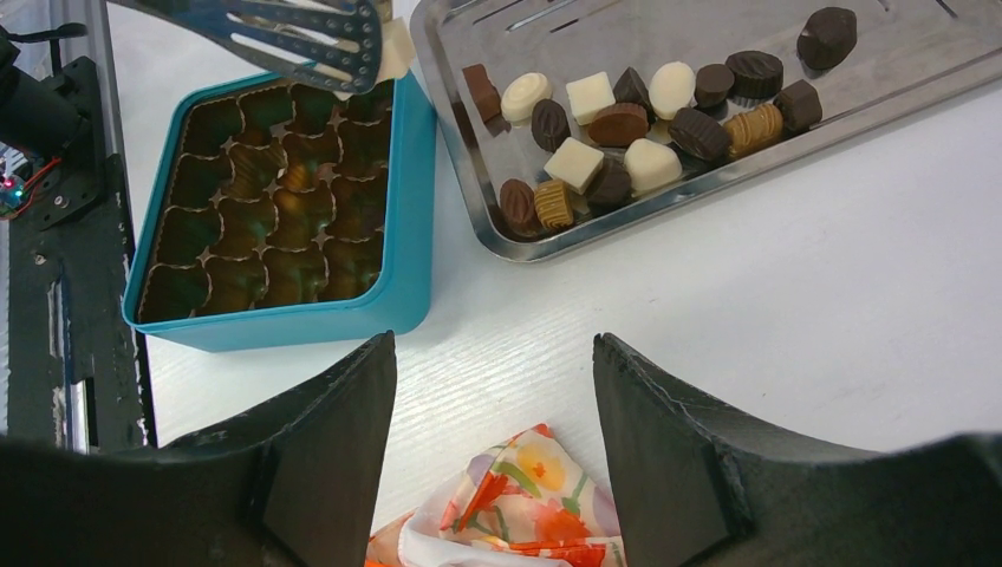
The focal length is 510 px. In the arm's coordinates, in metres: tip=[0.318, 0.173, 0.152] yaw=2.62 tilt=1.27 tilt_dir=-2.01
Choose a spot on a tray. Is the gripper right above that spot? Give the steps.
Tray: pixel (926, 52)
Spot straight below the gripper: (560, 410)
Error right in the picture ≈ 0.223 m
Error up in the picture ≈ 0.195 m
Picture right, in the arm's axes = (cos(yaw), sin(yaw)) = (cos(2.62), sin(2.62)) = (-0.867, 0.498)
Picture up, in the arm's axes = (-sin(yaw), cos(yaw)) = (-0.498, -0.867)
Move = error right · picture right + error up · picture up = 0.223 · (-0.867, 0.498) + 0.195 · (-0.498, -0.867) = (-0.290, -0.058) m
Goal = tip + move = (0.318, 0.173) + (-0.290, -0.058) = (0.028, 0.115) m
Distance to move = √((-0.290)² + (-0.058)²) = 0.296 m
Lined up (within 0.02 m)? 0.296 ≥ 0.02, so no
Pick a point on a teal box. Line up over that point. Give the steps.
Teal box: pixel (391, 306)
Spot straight below the gripper: (560, 410)
Error right in the picture ≈ -0.086 m
Error up in the picture ≈ 0.054 m
Picture right, in the arm's axes = (cos(yaw), sin(yaw)) = (cos(2.62), sin(2.62)) = (-0.867, 0.498)
Picture up, in the arm's axes = (-sin(yaw), cos(yaw)) = (-0.498, -0.867)
Move = error right · picture right + error up · picture up = -0.086 · (-0.867, 0.498) + 0.054 · (-0.498, -0.867) = (0.048, -0.090) m
Goal = tip + move = (0.318, 0.173) + (0.048, -0.090) = (0.366, 0.083) m
Distance to move = √(0.048² + (-0.090)²) = 0.102 m
Lined up before the move (within 0.02 m)? 0.102 ≥ 0.02, so no
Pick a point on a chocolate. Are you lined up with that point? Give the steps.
Chocolate: pixel (826, 41)
Spot straight below the gripper: (560, 410)
Error right in the picture ≈ 0.169 m
Error up in the picture ≈ 0.203 m
Picture right, in the arm's axes = (cos(yaw), sin(yaw)) = (cos(2.62), sin(2.62)) = (-0.867, 0.498)
Picture up, in the arm's axes = (-sin(yaw), cos(yaw)) = (-0.498, -0.867)
Move = error right · picture right + error up · picture up = 0.169 · (-0.867, 0.498) + 0.203 · (-0.498, -0.867) = (-0.248, -0.092) m
Goal = tip + move = (0.318, 0.173) + (-0.248, -0.092) = (0.070, 0.081) m
Distance to move = √((-0.248)² + (-0.092)²) = 0.265 m
Lined up (within 0.02 m)? 0.265 ≥ 0.02, so no
